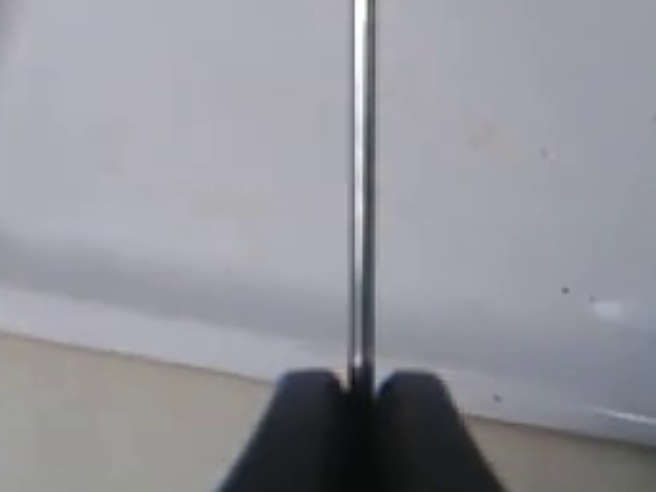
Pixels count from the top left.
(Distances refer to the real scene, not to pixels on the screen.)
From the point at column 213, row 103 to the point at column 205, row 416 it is 5.2 cm.
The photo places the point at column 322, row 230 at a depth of 20.7 cm.
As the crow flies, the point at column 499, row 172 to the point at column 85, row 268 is 7.1 cm.
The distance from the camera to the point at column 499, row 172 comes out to 21.3 cm.
